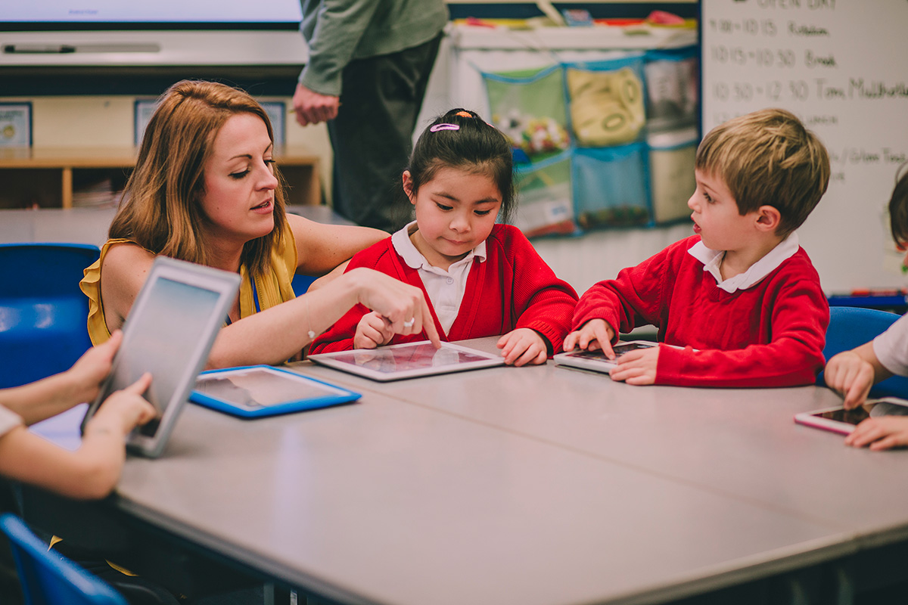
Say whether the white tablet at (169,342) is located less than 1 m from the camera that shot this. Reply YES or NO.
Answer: NO.
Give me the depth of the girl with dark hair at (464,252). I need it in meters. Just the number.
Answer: 2.136
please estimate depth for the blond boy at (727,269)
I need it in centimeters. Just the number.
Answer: 191.0
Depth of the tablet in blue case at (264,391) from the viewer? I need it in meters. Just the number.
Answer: 1.609
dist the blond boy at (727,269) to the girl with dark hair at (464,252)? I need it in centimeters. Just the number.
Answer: 46.5
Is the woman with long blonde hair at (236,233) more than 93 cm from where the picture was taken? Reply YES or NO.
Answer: YES.
